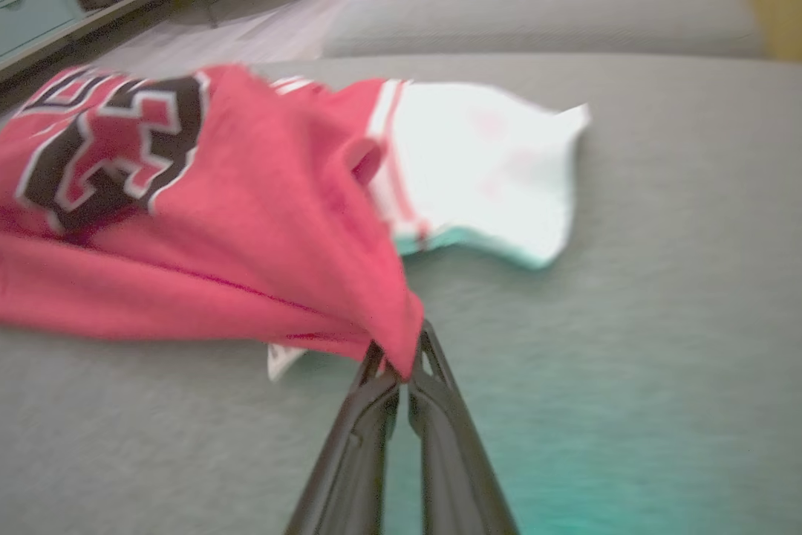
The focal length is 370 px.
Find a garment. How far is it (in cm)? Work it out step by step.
Pixel: (174, 224)
Opposite edges: (183, 338), (218, 66)
Size in the image = √((218 − 183)² + (338 − 66)²) = 274 px
True size ≈ 11.3 cm
Distance = focal length × true size ÷ size in the image = 370 × 11.3 ÷ 274 = 15.3 cm
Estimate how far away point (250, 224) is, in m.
0.129
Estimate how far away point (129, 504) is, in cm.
12.5
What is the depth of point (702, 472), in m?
0.112
